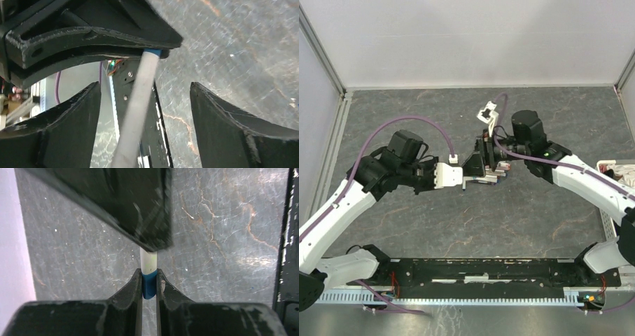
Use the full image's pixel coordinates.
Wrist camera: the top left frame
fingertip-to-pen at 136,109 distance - 1.7 centimetres
